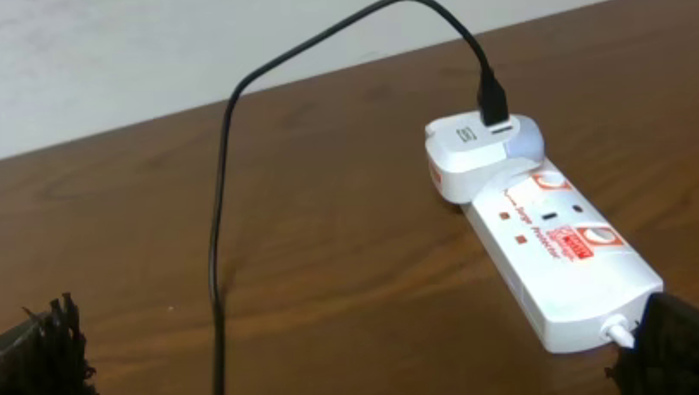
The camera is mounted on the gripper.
What's the camera depth reading for pixel (539, 344)?
289 millimeters
Give me the depth of pixel (157, 380).
322 millimeters
Which one is less deep in the scene, pixel (73, 78) or pixel (68, 249)?
Pixel (68, 249)
Pixel (402, 152) nearer to the lens than pixel (601, 273)? Reply YES or NO.
NO
Give me the depth of pixel (627, 216).
346 millimeters
Please estimate how far pixel (73, 78) lies from pixel (402, 152).
372 millimeters
